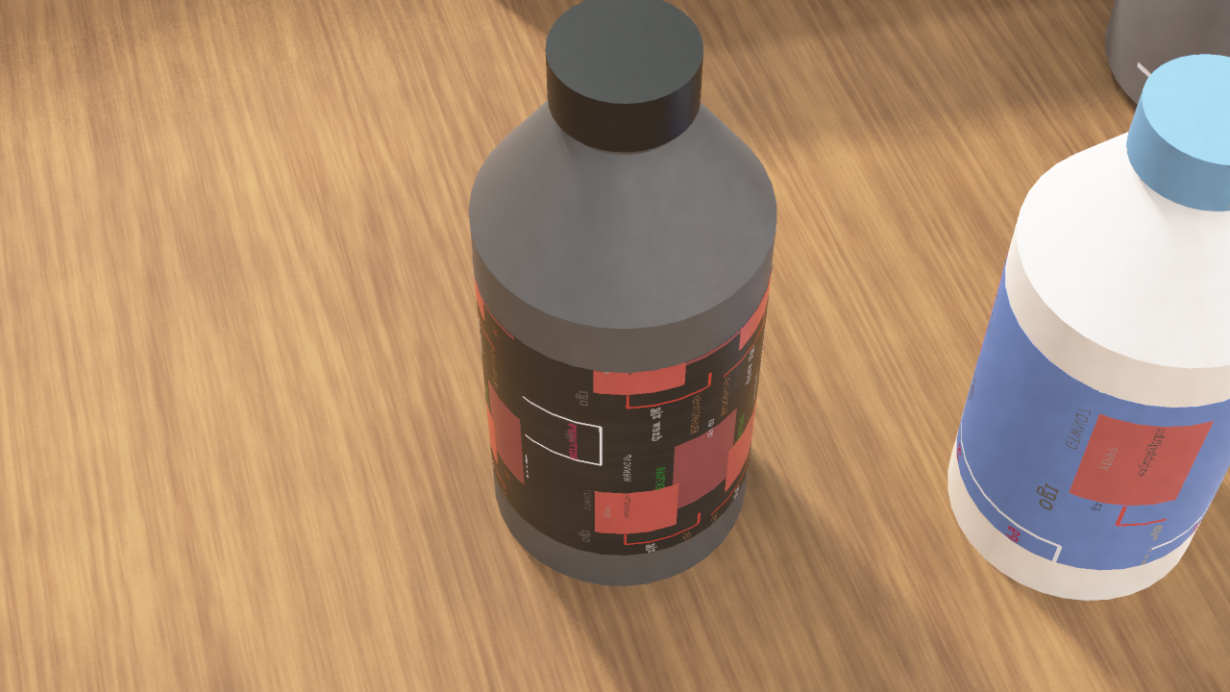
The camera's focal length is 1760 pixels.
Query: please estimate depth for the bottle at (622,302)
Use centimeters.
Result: Roughly 34.8cm.
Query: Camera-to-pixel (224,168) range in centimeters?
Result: Depth: 51.7cm.
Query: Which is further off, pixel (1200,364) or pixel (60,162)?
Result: The more distant is pixel (60,162).
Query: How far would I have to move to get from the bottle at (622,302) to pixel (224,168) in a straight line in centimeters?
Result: Estimated: 20.9cm.
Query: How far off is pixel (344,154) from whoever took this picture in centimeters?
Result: Close to 52.0cm.
